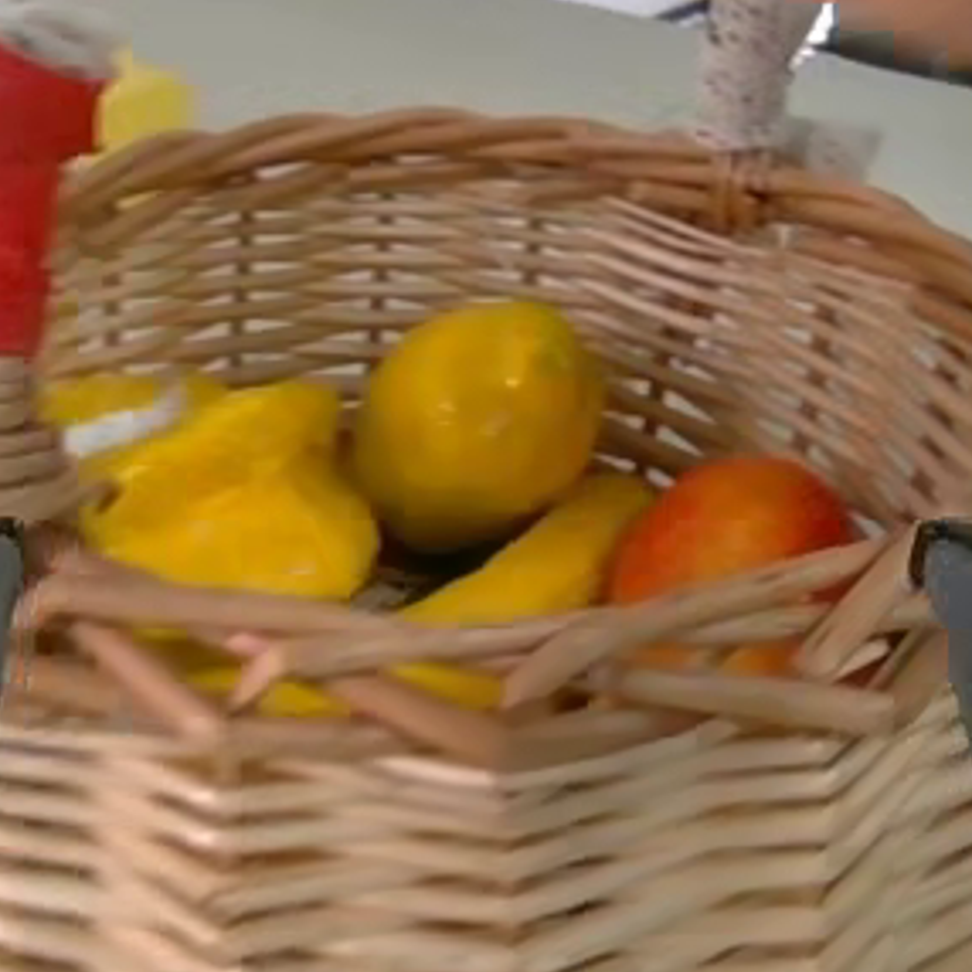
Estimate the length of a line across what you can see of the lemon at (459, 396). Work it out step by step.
Actual size: about 4.7 cm
Endpoints: (414, 329), (537, 512)
Size in the image = sqrt((537 - 414)^2 + (512 - 329)^2) = 220 px
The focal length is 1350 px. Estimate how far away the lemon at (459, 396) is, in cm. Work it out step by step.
Depth = focal length * actual size / size in the image = 1350 * 4.7 / 220 = 28.8 cm
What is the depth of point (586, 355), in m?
0.284
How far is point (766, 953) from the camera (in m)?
0.165
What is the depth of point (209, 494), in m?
0.257
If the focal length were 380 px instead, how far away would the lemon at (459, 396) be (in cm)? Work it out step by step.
Depth = focal length * actual size / size in the image = 380 * 4.7 / 220 = 8.1 cm
